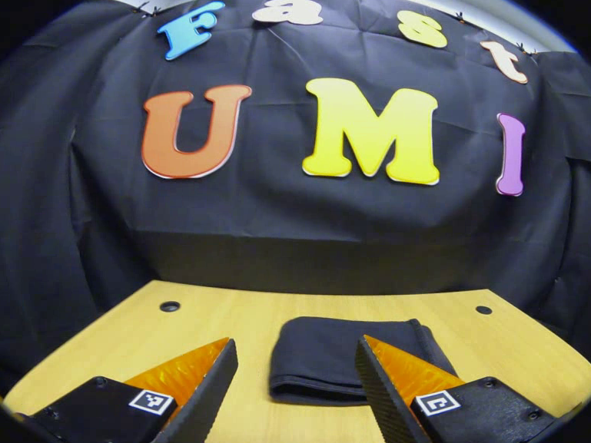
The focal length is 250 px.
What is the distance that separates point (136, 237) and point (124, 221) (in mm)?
67

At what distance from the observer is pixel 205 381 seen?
79 millimetres

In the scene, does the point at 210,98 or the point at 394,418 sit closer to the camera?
the point at 394,418

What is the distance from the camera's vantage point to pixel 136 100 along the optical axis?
0.558 meters

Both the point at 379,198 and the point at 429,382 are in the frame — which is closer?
the point at 429,382

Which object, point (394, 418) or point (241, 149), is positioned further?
point (241, 149)

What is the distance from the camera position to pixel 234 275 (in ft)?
2.070

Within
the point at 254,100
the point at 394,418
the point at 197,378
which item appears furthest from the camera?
the point at 254,100

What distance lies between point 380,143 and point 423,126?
13.6cm

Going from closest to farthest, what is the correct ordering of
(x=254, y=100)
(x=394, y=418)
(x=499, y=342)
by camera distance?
(x=394, y=418), (x=499, y=342), (x=254, y=100)

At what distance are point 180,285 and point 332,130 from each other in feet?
2.085

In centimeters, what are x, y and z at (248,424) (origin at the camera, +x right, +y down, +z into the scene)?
(-6.3, 28.7, 20.2)

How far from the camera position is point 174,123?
567mm

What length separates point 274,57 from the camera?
21.03 inches

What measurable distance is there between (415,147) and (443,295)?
0.495 m

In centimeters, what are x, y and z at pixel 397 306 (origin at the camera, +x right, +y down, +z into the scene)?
(26.8, 25.0, 56.7)

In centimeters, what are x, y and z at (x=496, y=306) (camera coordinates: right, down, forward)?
(60.2, 27.3, 51.0)

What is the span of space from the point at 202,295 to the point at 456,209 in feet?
2.396

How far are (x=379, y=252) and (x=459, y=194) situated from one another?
28.8 cm

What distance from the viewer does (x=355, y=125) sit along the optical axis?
0.548 m

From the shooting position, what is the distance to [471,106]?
19.45 inches

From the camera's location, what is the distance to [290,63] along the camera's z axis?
534mm

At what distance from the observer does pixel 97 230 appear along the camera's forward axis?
59.2cm
